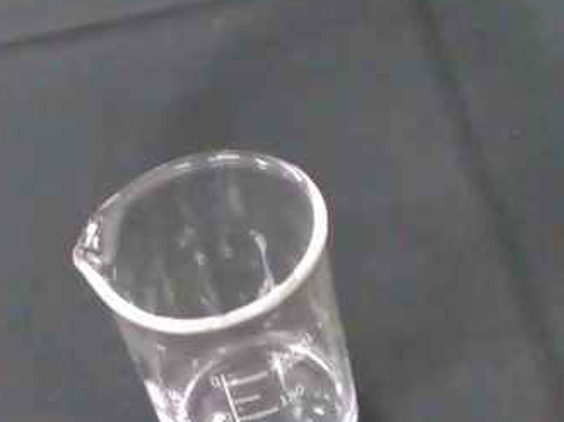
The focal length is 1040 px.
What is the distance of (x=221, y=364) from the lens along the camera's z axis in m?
0.285

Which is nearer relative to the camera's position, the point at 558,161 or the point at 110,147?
the point at 558,161

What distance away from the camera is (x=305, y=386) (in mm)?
307

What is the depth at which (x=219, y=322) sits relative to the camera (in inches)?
10.72

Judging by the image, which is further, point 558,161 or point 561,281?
point 558,161

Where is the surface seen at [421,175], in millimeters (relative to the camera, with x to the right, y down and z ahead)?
(56, -14, 431)

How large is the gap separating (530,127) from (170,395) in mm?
211

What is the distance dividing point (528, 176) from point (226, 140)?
0.131m

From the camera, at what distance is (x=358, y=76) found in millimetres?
483

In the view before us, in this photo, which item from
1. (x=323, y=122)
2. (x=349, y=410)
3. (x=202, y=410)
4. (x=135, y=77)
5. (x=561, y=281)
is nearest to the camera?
(x=202, y=410)

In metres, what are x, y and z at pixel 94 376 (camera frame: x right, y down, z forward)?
(-0.070, 0.062, 0.386)

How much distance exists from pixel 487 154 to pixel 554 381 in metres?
0.113

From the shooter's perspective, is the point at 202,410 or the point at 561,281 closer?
the point at 202,410

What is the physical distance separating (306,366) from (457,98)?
0.195 m

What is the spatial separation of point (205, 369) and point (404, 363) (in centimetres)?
10.4

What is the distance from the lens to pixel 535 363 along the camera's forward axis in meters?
0.360

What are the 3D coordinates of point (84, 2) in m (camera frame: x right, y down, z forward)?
(-0.107, -0.113, 0.566)

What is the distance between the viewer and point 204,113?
483 millimetres

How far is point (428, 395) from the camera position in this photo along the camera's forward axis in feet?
1.172

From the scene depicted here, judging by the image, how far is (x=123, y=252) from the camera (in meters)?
0.308

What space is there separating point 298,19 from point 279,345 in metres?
0.269

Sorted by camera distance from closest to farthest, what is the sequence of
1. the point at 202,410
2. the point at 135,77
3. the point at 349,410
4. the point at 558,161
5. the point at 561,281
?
1. the point at 202,410
2. the point at 349,410
3. the point at 561,281
4. the point at 558,161
5. the point at 135,77

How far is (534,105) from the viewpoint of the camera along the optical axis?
44.8cm
